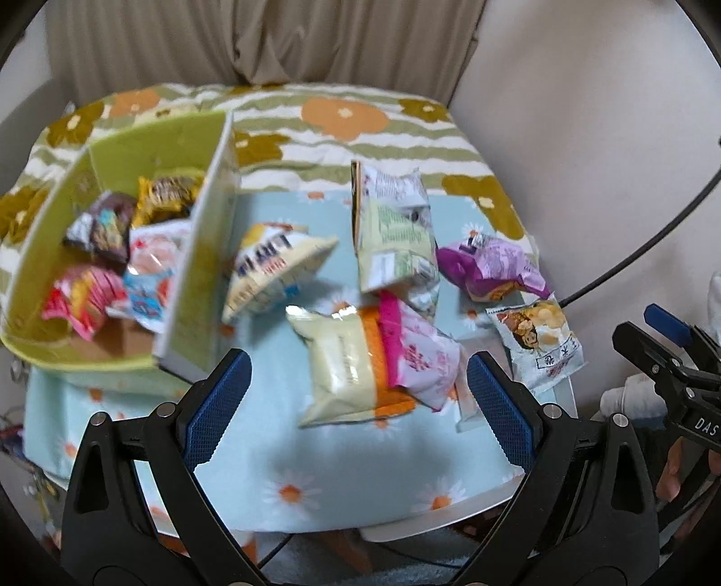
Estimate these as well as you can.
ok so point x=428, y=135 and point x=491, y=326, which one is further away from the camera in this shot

Checking point x=428, y=135 against point x=491, y=326, the farther from the camera turns out to be point x=428, y=135.

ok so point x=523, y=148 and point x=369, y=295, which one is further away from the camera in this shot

Checking point x=523, y=148 against point x=369, y=295, the farther from the camera turns out to be point x=523, y=148.

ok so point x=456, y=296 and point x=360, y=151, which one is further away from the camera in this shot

Checking point x=456, y=296 against point x=360, y=151, the farther from the camera turns out to be point x=360, y=151.

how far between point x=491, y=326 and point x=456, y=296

The distance from point x=491, y=326 to point x=456, y=296 is 65 millimetres.

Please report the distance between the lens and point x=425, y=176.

The image puts point x=425, y=176 at a depth of 774 millimetres.

